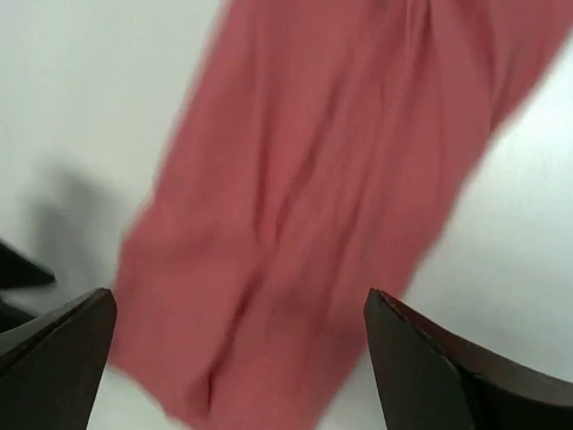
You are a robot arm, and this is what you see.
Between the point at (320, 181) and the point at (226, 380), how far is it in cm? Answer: 16.5 cm.
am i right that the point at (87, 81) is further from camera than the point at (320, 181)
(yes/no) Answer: Yes.
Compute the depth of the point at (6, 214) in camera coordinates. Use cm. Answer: 44.1 cm.
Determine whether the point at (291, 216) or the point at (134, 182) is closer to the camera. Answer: The point at (291, 216).
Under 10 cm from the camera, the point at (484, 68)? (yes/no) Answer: No.
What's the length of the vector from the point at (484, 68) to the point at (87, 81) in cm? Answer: 30.1 cm.
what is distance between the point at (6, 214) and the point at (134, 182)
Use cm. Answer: 17.0 cm.
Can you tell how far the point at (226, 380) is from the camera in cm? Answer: 34.2 cm.
